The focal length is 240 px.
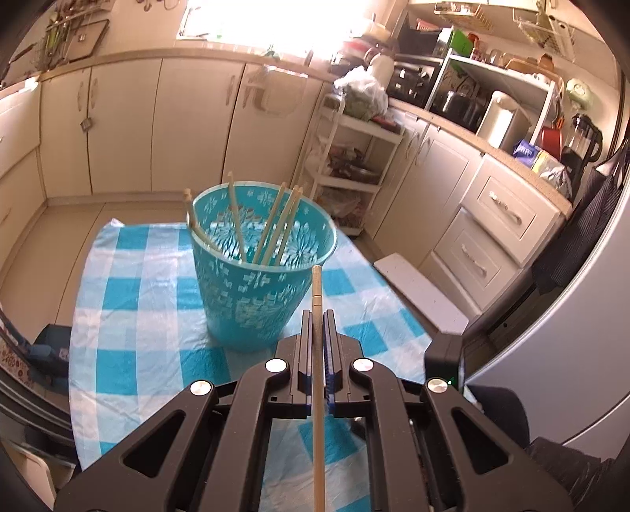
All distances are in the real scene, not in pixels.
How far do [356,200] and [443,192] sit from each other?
0.493 m

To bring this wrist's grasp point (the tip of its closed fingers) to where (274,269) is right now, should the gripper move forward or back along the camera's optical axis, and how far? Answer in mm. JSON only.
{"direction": "forward", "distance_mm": 37}

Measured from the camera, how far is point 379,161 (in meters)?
1.143

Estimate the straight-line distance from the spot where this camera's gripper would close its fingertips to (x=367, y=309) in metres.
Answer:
0.267

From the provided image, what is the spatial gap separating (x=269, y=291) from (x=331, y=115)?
3.052 ft

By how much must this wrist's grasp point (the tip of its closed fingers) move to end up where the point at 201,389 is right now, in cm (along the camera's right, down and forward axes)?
(-3.5, 0.7, -6.9)

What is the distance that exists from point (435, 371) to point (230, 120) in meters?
1.135

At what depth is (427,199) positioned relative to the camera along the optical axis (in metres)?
0.920

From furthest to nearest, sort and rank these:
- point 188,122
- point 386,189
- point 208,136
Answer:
point 386,189 > point 208,136 > point 188,122

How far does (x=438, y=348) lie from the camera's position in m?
0.156

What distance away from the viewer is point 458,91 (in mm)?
984

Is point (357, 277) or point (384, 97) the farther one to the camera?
point (384, 97)

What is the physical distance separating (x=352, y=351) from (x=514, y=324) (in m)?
1.397

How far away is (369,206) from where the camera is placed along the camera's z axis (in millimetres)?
1236

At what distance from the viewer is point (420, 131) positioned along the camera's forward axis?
90.1 centimetres

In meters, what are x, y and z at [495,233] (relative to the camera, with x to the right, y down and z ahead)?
(0.593, -0.073, 0.626)

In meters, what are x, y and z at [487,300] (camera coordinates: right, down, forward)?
(0.602, 0.154, 0.671)

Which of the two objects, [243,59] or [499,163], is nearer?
[499,163]

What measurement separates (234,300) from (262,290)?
30 mm

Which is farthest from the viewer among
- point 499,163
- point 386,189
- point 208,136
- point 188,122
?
point 386,189

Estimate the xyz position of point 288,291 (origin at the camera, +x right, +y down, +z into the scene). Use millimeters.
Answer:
(-20, 28, 195)

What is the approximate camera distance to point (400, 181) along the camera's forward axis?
104.8cm

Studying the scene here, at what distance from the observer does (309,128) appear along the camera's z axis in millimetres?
1069

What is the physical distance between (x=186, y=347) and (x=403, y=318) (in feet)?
1.069

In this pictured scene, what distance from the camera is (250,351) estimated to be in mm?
266

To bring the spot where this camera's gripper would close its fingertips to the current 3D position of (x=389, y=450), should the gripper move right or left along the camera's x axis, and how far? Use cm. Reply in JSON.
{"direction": "right", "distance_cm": 1.8}

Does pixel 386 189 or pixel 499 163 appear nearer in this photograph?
pixel 499 163
